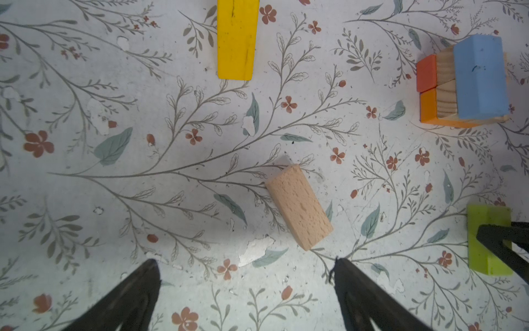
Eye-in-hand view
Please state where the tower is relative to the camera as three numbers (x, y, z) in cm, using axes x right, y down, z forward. (17.7, -6.2, 15.3)
